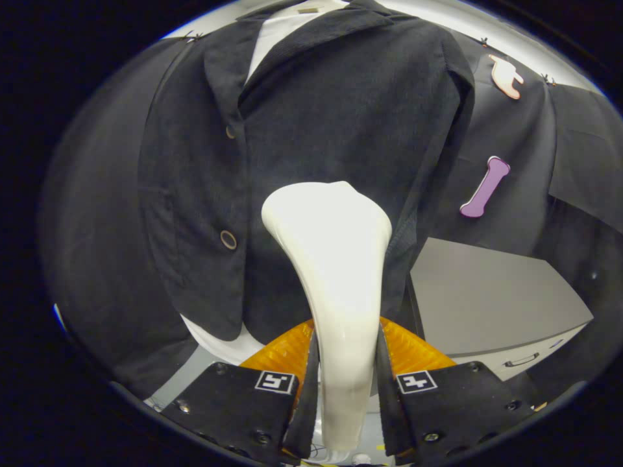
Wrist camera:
**So how far away from us is point (281, 283) in this picture? Answer in a sentence.**
The distance between the camera and point (281, 283) comes out to 20.5 cm.

**how far away is point (424, 316) from the camera in this shot
Answer in a sentence.**
The distance between the camera and point (424, 316) comes out to 19.7 cm.

**Point (430, 376) is how far from the camera? Answer in a sentence.**
The range from the camera to point (430, 376) is 5.3 cm.

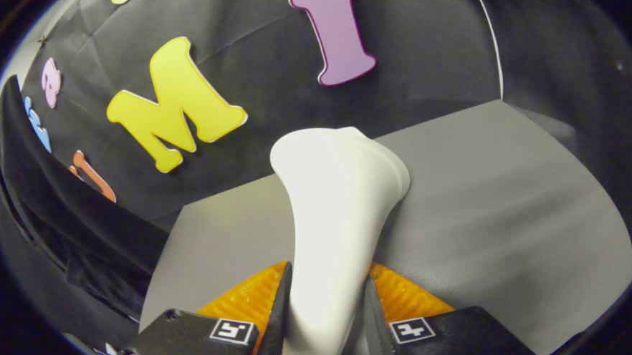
**So how far away from us is point (334, 40) in this picture? Answer in a sentence.**
The distance between the camera and point (334, 40) comes out to 46.5 cm.

**how far away is point (472, 137) from the camera in this shot
Answer in a sentence.**
The distance between the camera and point (472, 137) comes out to 16.9 cm.

**Point (251, 303) is how far from the camera? Answer in a sentence.**
The range from the camera to point (251, 303) is 9.0 cm.

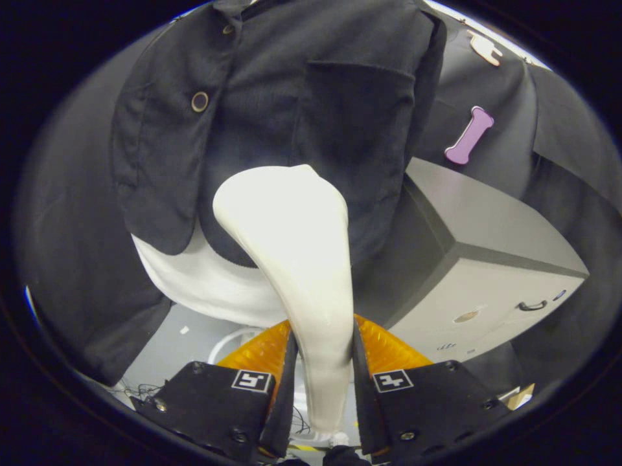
**So how far away from us is point (297, 329) in this picture? Answer in a sentence.**
The distance between the camera and point (297, 329) comes out to 11.1 cm.

**how far away is point (448, 130) from the camera in this shot
Answer in a sentence.**
The distance between the camera and point (448, 130) comes out to 53.2 cm.

**Point (490, 144) is how far from the camera? Answer in a sentence.**
The range from the camera to point (490, 144) is 50.6 cm.

